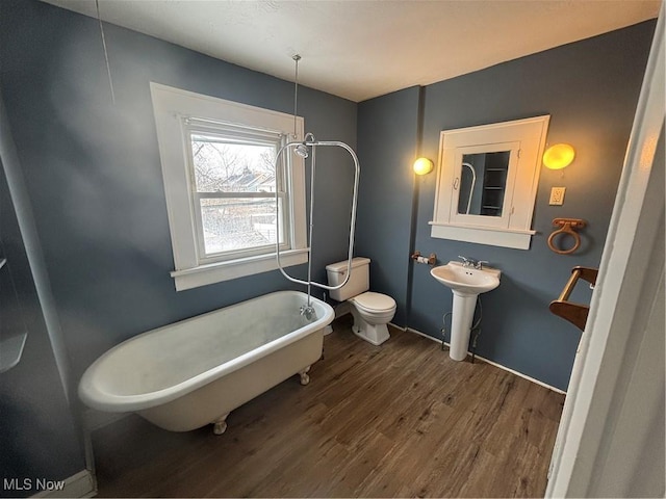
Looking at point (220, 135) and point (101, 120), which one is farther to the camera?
point (220, 135)

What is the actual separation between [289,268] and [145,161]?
4.57 ft

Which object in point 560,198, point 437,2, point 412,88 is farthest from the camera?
point 412,88

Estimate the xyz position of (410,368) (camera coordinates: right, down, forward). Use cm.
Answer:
(66, 101, 228)

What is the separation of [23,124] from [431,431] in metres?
2.78

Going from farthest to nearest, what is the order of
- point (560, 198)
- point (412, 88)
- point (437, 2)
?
point (412, 88), point (560, 198), point (437, 2)

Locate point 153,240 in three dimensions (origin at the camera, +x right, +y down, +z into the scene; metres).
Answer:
(-1.19, -0.06, 1.78)

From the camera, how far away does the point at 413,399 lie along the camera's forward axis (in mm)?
1939

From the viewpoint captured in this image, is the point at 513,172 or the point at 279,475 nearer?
the point at 279,475

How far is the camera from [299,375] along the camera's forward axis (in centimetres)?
214

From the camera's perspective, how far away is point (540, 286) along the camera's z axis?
199 centimetres

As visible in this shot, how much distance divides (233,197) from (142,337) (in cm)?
116

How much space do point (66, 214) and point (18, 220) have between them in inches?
15.5

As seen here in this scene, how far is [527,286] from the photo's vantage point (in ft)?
6.75

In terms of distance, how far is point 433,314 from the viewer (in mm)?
2635

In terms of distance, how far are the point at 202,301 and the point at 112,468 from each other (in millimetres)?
1010

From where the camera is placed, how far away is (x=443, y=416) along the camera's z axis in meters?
1.80

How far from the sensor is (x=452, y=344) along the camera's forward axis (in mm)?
2361

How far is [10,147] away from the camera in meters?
1.23

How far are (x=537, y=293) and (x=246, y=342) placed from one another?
231cm

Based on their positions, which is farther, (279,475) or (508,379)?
(508,379)

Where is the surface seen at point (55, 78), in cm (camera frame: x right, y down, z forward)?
(-141, -87, 137)

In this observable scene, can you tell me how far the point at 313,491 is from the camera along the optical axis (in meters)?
1.35
